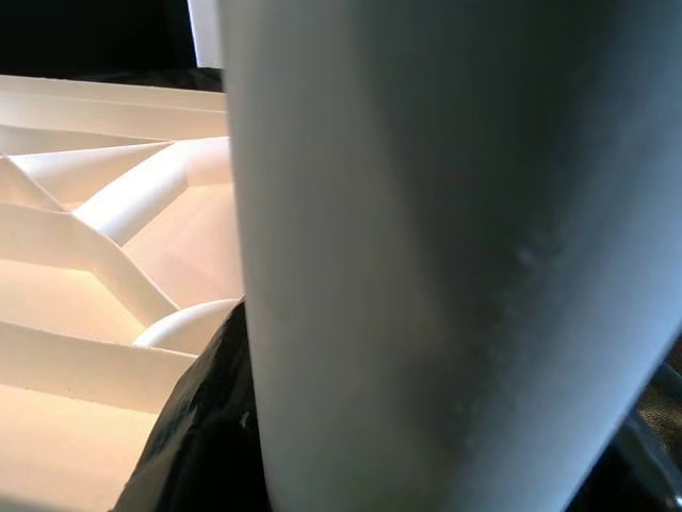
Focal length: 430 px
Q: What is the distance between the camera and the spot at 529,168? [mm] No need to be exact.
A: 46mm
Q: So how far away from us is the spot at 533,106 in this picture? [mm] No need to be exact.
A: 44mm
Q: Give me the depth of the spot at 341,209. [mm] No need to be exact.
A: 51mm
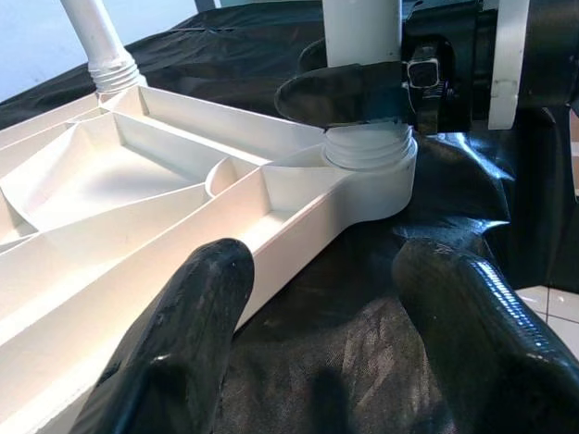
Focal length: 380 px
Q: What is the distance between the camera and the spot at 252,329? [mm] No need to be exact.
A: 163mm
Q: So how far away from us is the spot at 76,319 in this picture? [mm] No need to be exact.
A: 150mm
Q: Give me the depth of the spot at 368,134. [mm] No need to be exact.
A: 177mm
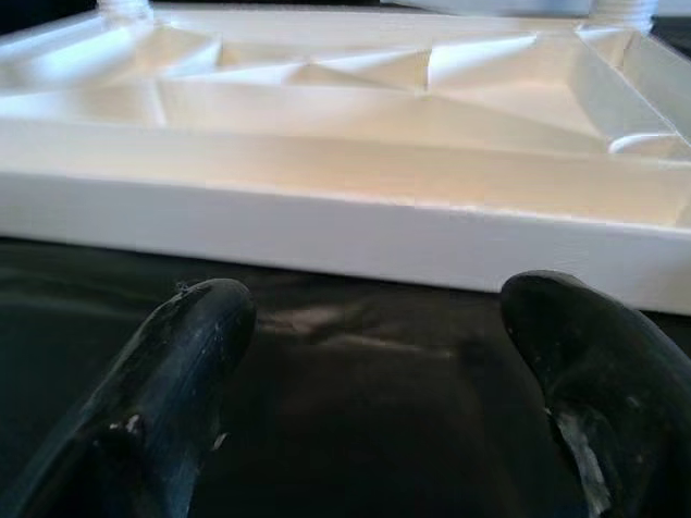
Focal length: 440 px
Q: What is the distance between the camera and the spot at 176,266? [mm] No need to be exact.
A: 150mm
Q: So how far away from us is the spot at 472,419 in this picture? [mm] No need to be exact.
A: 107mm
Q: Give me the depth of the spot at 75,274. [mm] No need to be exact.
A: 153mm
